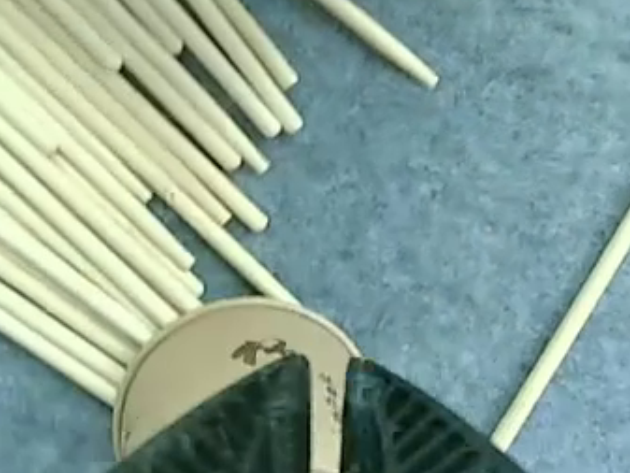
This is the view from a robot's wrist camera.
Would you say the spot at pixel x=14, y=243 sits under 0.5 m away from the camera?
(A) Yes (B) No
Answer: A
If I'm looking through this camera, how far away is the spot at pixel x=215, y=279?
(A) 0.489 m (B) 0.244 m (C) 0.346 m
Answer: B
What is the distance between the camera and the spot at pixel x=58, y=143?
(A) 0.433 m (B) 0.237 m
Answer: B
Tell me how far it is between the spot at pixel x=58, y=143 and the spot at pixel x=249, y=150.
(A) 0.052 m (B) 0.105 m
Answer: A
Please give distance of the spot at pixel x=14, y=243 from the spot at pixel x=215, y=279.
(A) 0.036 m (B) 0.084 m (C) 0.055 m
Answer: C
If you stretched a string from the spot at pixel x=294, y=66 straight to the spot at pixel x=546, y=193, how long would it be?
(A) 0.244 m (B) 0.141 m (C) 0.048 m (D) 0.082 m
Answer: D
